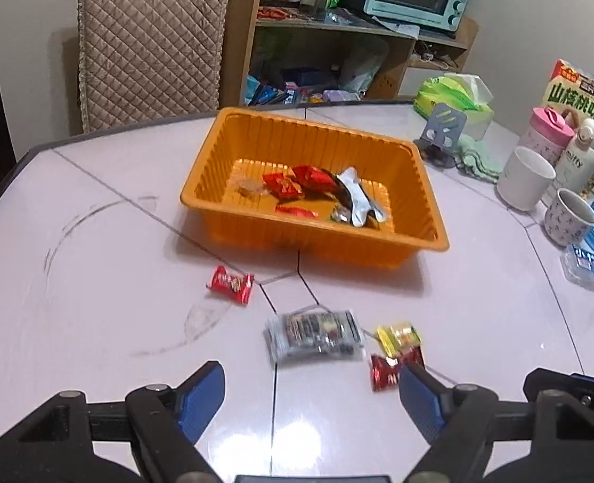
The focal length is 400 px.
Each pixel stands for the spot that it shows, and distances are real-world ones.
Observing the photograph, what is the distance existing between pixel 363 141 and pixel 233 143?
178mm

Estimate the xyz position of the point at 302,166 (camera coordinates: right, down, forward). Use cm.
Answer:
(0.6, -9.8, 51.5)

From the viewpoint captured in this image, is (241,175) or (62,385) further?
(241,175)

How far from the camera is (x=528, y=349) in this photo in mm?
400

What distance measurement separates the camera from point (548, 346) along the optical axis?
16.09 inches

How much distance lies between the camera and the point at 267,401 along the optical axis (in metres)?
0.317

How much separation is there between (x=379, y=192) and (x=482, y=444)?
0.500 metres

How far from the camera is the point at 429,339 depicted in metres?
0.391

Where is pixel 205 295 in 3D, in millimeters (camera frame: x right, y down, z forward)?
(-90, 52, 382)

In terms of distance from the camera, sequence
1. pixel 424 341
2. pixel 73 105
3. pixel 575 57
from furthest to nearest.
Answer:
pixel 73 105, pixel 575 57, pixel 424 341

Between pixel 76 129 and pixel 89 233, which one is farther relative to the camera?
pixel 76 129

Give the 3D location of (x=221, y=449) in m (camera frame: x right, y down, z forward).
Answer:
(-0.061, 0.163, 0.279)

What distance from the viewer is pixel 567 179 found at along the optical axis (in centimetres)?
59.1

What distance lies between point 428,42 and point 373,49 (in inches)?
9.98

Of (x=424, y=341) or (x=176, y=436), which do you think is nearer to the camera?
(x=176, y=436)

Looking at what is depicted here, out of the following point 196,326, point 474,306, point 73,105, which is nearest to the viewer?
point 196,326

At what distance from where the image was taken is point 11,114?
1096 millimetres

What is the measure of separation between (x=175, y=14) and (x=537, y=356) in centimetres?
116.1

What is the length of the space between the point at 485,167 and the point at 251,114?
1.354 feet

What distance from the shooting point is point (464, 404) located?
86 millimetres

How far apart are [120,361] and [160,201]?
21.3 cm

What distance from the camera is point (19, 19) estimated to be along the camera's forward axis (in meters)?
0.883

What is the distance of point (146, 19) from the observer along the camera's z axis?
0.936 metres
